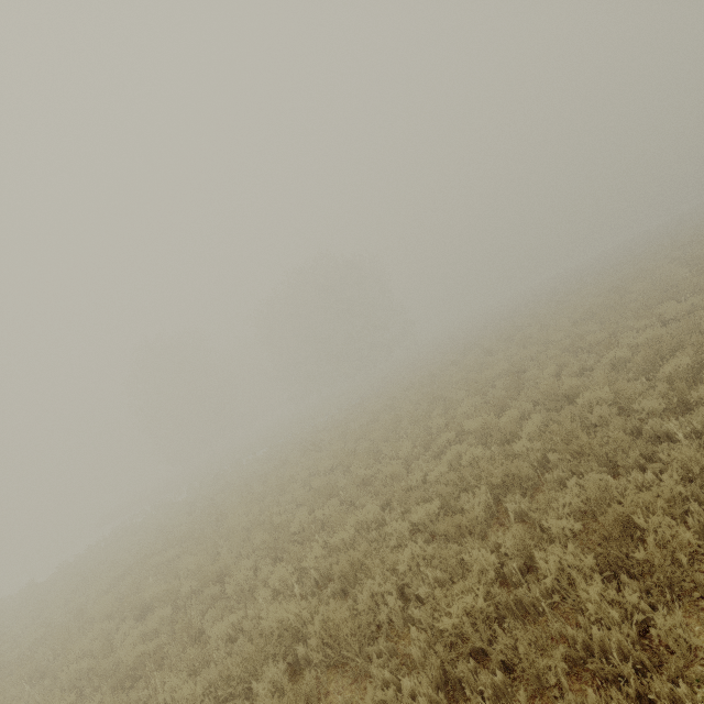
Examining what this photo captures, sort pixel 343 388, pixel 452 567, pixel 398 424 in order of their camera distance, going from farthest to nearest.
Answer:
pixel 343 388 → pixel 398 424 → pixel 452 567

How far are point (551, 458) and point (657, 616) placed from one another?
132 inches

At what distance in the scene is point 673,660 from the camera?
305 centimetres

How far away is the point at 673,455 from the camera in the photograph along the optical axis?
4.62 m

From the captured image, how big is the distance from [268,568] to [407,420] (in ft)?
24.8

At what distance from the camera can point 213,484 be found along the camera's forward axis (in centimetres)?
2341

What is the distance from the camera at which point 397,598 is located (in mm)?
5289

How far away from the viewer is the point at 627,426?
237 inches

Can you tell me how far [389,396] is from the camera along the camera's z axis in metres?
21.0

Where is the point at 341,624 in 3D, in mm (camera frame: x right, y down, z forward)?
(-136, 3547, 4586)

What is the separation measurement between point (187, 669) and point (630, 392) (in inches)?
360

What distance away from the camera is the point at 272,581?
6.65 m

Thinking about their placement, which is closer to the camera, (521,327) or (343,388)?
(521,327)

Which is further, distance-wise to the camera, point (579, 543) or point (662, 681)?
point (579, 543)

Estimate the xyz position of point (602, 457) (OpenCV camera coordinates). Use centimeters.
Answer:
(406, 170, 571)

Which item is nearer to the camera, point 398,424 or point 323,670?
point 323,670

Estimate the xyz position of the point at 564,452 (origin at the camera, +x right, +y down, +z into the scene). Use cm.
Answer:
(360, 170, 596)

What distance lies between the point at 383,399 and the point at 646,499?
56.6 feet

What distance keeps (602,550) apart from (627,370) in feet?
20.6

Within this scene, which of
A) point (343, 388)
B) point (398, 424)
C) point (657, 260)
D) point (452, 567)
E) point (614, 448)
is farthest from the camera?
point (343, 388)
